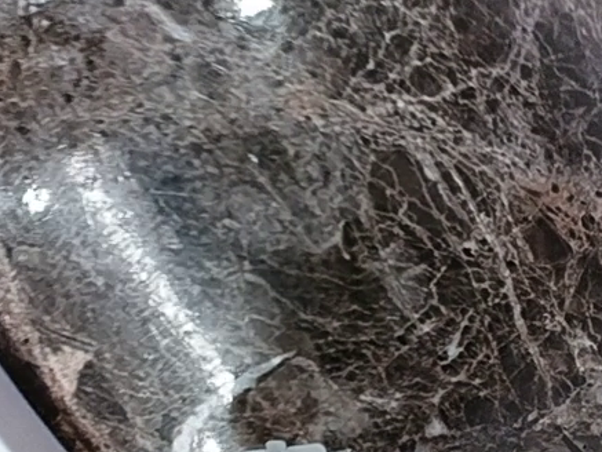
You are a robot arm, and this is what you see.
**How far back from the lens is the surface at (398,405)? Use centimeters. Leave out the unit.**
10.7

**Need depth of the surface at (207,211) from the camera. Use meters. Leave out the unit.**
0.110

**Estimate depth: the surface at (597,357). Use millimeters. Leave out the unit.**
101

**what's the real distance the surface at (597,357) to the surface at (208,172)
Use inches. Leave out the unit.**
4.3

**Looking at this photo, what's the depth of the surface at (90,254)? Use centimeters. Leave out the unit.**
11.4

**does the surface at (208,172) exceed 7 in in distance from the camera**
No.

